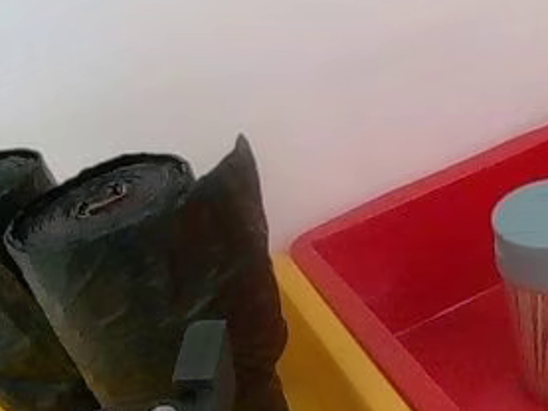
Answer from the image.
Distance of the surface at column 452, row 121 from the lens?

38.1 cm

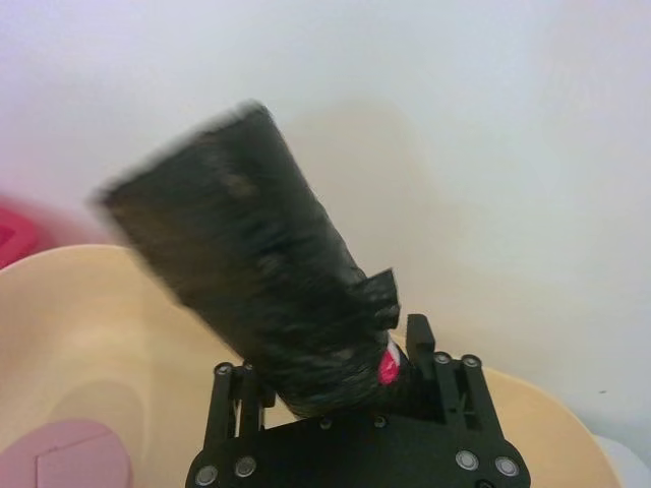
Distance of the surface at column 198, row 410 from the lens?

24.2 cm

